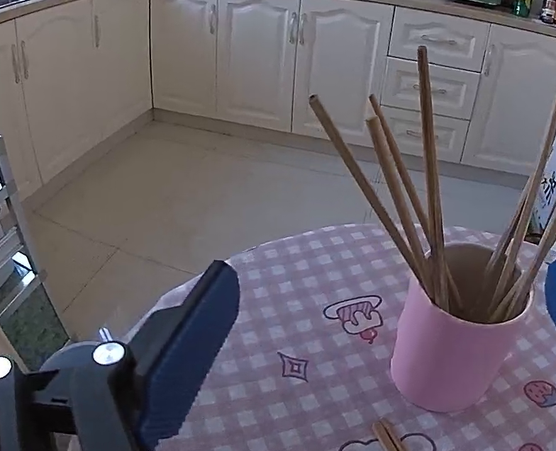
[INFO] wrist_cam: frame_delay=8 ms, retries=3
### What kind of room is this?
It looks like a kitchen.

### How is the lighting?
Fairly dim and even.

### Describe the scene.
A pink cup holding several wooden sticks that look like chopsticks stands on a table with a checked cloth. Behind it are a tiled floor and pale cabinets with panelled doors and drawers. Part of a dark gripper shows at the lower left.

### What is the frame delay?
The frame delay is 8 ms.

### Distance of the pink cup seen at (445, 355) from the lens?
0.25 m

